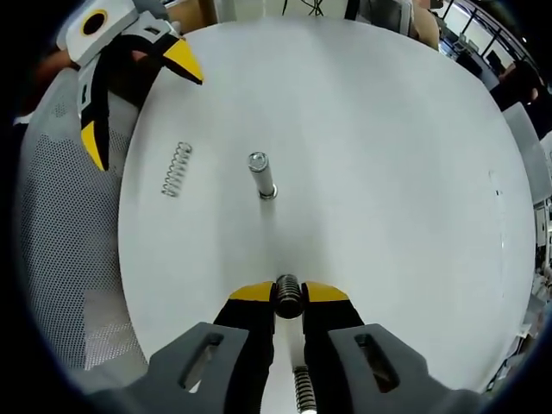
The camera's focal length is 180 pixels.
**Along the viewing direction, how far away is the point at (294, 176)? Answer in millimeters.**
approx. 154 mm

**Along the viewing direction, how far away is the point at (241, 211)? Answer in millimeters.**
approx. 147 mm

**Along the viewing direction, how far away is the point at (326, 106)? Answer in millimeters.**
approx. 175 mm

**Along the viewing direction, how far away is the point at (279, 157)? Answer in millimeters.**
approx. 159 mm

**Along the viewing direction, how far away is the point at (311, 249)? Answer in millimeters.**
approx. 139 mm

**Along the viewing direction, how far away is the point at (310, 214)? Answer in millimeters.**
approx. 146 mm

